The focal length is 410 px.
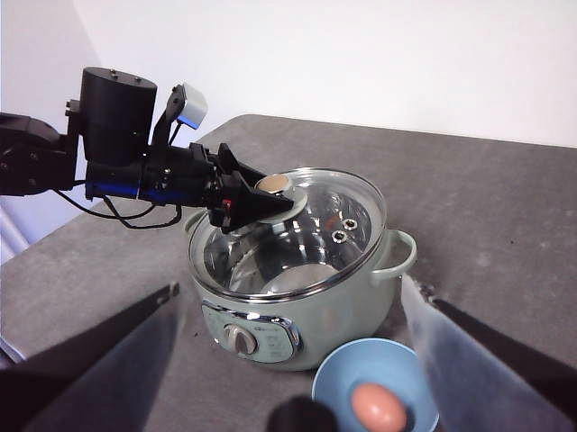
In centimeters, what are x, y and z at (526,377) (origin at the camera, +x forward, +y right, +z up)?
(7.8, 4.4, -3.1)

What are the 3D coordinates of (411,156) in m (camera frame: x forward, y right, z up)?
(0.797, 0.227, 0.115)

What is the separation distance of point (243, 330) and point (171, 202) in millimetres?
149

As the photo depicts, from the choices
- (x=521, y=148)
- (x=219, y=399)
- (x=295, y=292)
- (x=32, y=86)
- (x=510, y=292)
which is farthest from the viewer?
(x=32, y=86)

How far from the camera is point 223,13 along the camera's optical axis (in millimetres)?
989

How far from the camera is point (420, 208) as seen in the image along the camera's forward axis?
0.67 m

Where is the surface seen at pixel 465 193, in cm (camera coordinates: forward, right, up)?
(67.1, 28.0, 3.5)

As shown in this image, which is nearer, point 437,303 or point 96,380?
point 96,380

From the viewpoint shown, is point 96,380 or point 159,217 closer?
point 96,380

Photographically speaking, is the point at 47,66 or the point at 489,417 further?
the point at 47,66

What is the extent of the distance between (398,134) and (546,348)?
0.55m

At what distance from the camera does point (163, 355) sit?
113mm

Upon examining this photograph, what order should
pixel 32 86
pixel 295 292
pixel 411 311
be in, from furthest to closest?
pixel 32 86
pixel 295 292
pixel 411 311

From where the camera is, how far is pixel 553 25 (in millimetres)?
631

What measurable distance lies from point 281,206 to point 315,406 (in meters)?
0.22

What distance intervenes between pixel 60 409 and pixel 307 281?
0.49m

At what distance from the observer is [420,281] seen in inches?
21.55

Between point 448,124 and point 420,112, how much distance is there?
62mm

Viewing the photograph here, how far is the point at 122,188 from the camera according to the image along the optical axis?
0.37 metres

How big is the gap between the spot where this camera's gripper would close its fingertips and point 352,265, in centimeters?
27.2

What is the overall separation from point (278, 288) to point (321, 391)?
6.89 inches

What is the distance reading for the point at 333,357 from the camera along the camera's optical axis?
421 millimetres

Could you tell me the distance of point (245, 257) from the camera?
55.7 cm

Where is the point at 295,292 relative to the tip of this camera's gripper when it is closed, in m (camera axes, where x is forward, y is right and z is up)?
(0.254, 0.000, -0.048)

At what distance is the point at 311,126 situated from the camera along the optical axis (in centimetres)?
100.2

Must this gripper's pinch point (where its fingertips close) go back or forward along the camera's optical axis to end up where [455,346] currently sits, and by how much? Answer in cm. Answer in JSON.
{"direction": "back", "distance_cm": 3.4}

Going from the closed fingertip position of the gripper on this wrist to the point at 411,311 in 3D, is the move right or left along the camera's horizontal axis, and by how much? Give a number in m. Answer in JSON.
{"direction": "right", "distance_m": 0.035}
